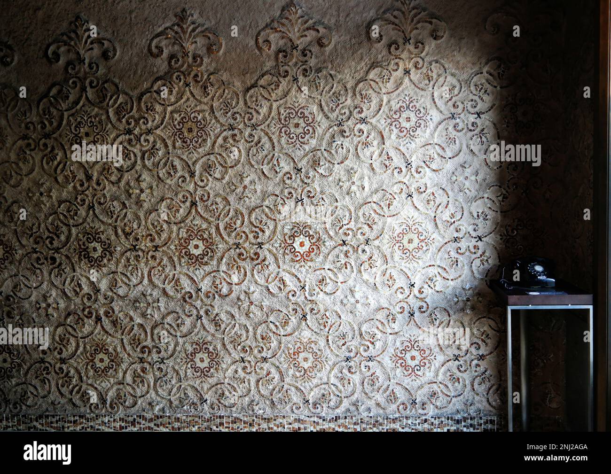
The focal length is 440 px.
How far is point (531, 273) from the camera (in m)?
2.137
